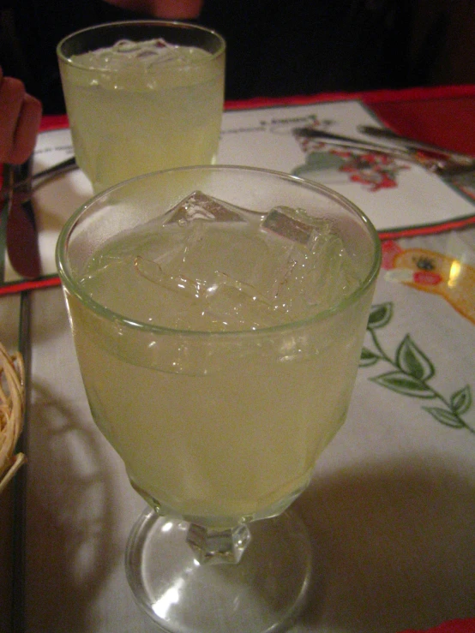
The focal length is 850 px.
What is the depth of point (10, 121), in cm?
41.8
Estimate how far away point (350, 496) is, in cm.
29.1
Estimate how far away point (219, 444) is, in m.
0.230
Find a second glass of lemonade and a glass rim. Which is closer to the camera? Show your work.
Second glass of lemonade: at (141, 98), depth ≈ 36.6 cm
Glass rim: at (191, 331), depth ≈ 21.2 cm
Compare the depths: 21.2 < 36.6
Closer: glass rim
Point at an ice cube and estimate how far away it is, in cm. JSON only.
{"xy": [201, 210], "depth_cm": 27.3}
